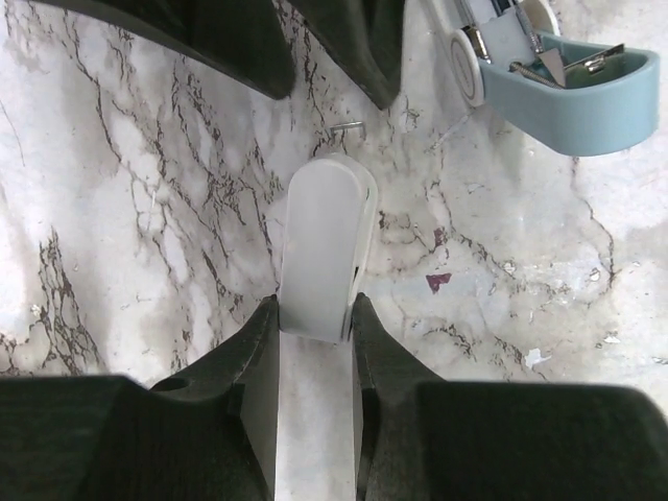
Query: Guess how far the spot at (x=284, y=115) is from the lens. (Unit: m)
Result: Roughly 0.164 m.
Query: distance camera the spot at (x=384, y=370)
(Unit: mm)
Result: 83 mm, roughly.
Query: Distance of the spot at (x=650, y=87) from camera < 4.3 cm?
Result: Nope.
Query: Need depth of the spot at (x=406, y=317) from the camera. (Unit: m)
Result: Looks like 0.161 m.
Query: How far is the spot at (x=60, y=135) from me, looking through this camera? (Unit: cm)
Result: 18.2 cm or so.
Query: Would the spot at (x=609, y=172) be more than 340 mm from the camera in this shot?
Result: Nope.
